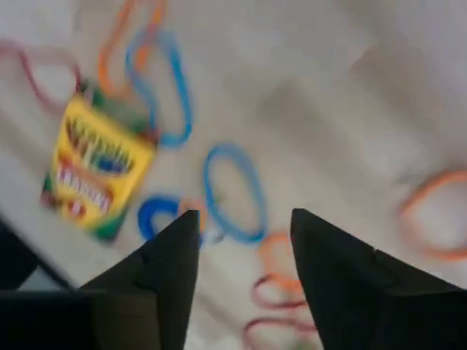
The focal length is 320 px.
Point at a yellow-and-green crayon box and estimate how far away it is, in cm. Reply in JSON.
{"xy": [103, 156], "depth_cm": 23.0}
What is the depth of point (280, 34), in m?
0.18
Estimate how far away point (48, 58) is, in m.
0.23
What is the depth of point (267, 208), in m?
0.22
